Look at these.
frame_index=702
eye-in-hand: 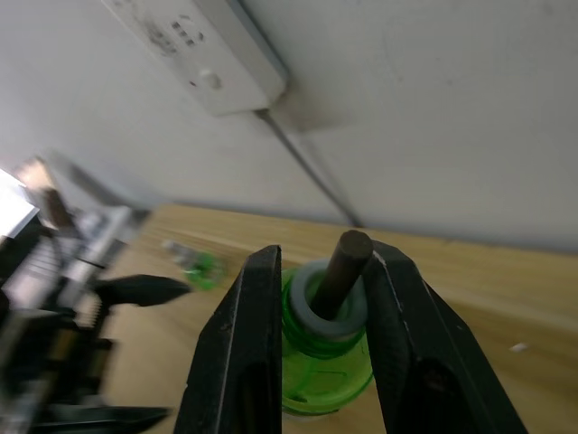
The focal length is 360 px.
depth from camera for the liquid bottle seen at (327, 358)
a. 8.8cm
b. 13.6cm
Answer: a.
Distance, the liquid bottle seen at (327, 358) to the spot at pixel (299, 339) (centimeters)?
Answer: 1.0cm
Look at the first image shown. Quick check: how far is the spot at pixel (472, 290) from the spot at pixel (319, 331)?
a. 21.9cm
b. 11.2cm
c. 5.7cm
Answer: a.
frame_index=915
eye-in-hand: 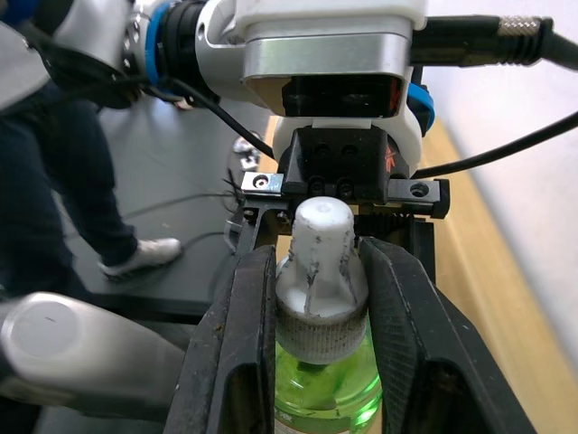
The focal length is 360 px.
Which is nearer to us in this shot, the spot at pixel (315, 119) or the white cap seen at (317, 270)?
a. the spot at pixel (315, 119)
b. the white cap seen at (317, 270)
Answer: b.
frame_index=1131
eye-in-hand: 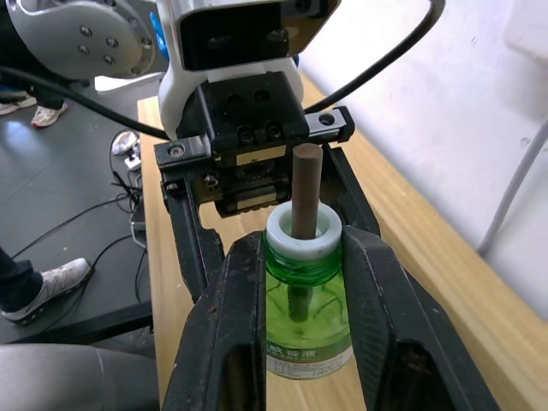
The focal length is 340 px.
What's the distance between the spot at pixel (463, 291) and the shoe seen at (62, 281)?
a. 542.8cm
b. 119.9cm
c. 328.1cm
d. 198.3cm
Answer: b.
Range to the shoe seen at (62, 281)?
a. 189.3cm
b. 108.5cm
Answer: b.
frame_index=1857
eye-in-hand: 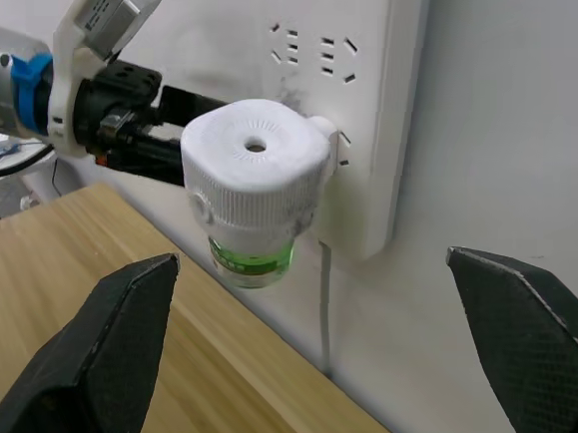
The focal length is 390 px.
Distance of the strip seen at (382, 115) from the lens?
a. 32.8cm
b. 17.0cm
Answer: b.
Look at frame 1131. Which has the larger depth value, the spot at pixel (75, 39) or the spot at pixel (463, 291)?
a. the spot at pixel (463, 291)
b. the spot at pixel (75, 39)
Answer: a.
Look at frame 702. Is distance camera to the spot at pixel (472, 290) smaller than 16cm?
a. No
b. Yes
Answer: a.
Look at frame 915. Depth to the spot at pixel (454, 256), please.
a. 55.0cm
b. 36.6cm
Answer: b.
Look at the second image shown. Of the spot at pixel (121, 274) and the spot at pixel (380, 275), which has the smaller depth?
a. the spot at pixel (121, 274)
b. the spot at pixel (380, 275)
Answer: b.
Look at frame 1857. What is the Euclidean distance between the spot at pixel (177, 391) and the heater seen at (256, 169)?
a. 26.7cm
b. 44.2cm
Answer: a.
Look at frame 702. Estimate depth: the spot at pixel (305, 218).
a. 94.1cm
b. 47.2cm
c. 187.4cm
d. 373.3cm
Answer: b.
